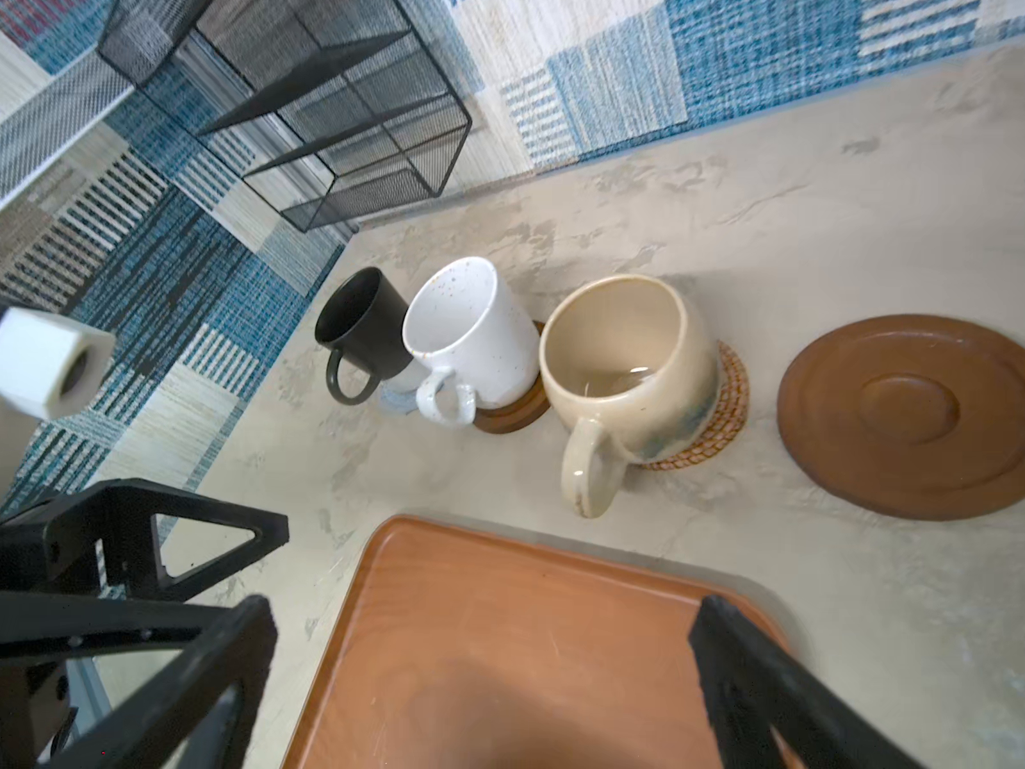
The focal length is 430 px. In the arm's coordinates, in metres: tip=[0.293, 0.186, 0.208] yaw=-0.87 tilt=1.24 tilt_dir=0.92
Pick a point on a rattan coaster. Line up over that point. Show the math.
Rattan coaster: at (728, 420)
Going straight down, the gripper lands at: (679, 709)
Error right in the image ≈ 0.072 m
Error up in the image ≈ 0.137 m
Image right, in the arm's axes = (cos(yaw), sin(yaw)) = (cos(-0.87), sin(-0.87)) = (0.645, -0.764)
Image up, in the arm's axes = (-sin(yaw), cos(yaw)) = (0.764, 0.645)
Move = error right × image right + error up × image up = 0.072 × (0.645, -0.764) + 0.137 × (0.764, 0.645) = (0.151, 0.033) m
Target = tip + move = (0.293, 0.186) + (0.151, 0.033) = (0.444, 0.219) m
Length of the move = √(0.151² + 0.033²) = 0.155 m
Lined up to begin with (within 0.02 m)? 0.155 ≥ 0.02, so no
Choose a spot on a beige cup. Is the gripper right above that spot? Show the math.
Beige cup: at (629, 350)
Going straight down, the gripper lands at: (679, 709)
Error right in the image ≈ 0.030 m, after correcting for the viewing angle (in raw pixels, the point is left of the landing spot)
Error up in the image ≈ 0.191 m
Image right, in the arm's axes = (cos(yaw), sin(yaw)) = (cos(-0.87), sin(-0.87)) = (0.645, -0.764)
Image up, in the arm's axes = (-sin(yaw), cos(yaw)) = (0.764, 0.645)
Move = error right × image right + error up × image up = 0.030 × (0.645, -0.764) + 0.191 × (0.764, 0.645) = (0.165, 0.100) m
Target = tip + move = (0.293, 0.186) + (0.165, 0.100) = (0.458, 0.286) m
Length of the move = √(0.165² + 0.100²) = 0.193 m
Lined up (within 0.02 m)? 0.193 ≥ 0.02, so no
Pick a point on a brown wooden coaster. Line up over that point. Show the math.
Brown wooden coaster: at (924, 414)
Going straight down, the gripper lands at: (679, 709)
Error right in the image ≈ 0.156 m
Error up in the image ≈ 0.107 m
Image right, in the arm's axes = (cos(yaw), sin(yaw)) = (cos(-0.87), sin(-0.87)) = (0.645, -0.764)
Image up, in the arm's axes = (-sin(yaw), cos(yaw)) = (0.764, 0.645)
Move = error right × image right + error up × image up = 0.156 × (0.645, -0.764) + 0.107 × (0.764, 0.645) = (0.182, -0.050) m
Target = tip + move = (0.293, 0.186) + (0.182, -0.050) = (0.475, 0.136) m
Length of the move = √(0.182² + (-0.050)²) = 0.189 m
Lined up to begin with (within 0.02 m)? 0.189 ≥ 0.02, so no
